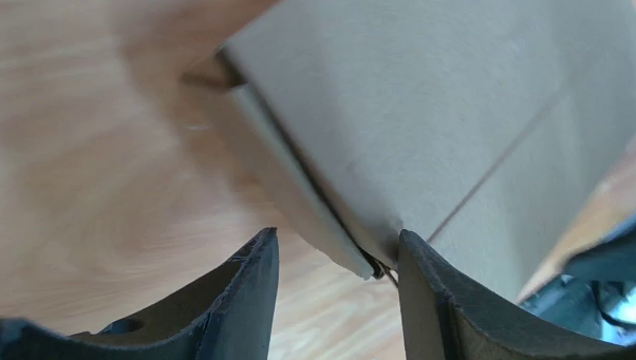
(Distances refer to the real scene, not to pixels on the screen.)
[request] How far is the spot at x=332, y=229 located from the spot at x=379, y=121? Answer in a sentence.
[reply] The spot at x=379, y=121 lies at a distance from the spot at x=332, y=229 of about 4 centimetres.
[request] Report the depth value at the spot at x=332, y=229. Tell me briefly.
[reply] The spot at x=332, y=229 sits 14 centimetres from the camera.
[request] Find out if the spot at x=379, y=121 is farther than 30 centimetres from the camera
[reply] no
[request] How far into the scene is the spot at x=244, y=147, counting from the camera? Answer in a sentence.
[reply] The spot at x=244, y=147 appears at a camera distance of 16 centimetres.
